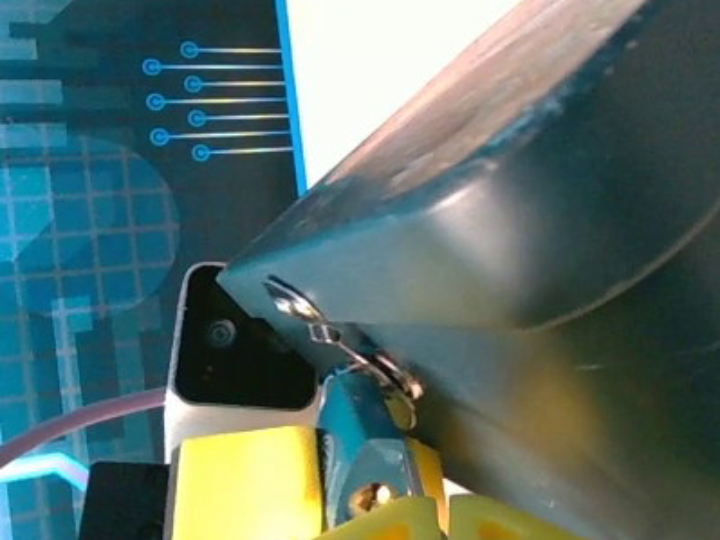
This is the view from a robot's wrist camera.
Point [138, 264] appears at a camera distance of 73.1 centimeters.
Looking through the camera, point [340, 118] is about 57.6 centimeters away.
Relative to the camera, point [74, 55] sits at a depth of 73.1 centimeters.
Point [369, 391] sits 12.5 centimeters from the camera.
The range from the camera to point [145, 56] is 75.0 centimeters.
